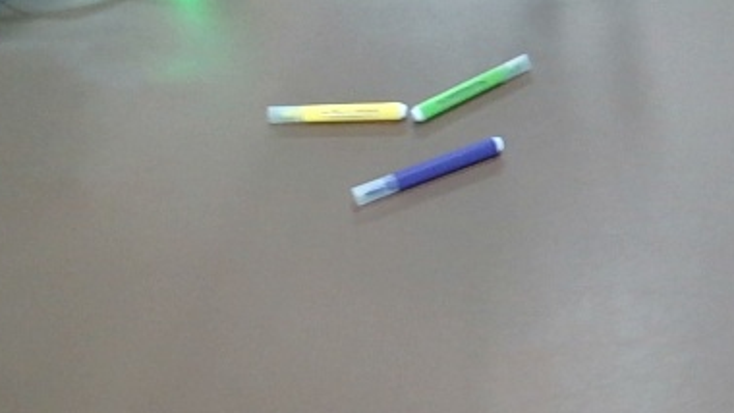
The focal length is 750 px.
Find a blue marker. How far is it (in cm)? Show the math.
Location: (489, 147)
Edge pixels: (355, 197), (503, 143)
Size in pixels = sqrt((503 - 355)^2 + (197 - 143)^2) = 158 px
Real size: about 13.4 cm
Depth = focal length * real size / size in pixels = 750 * 13.4 / 158 = 63.6 cm
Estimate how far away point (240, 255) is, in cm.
58.3
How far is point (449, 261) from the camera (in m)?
0.56
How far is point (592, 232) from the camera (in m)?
0.56
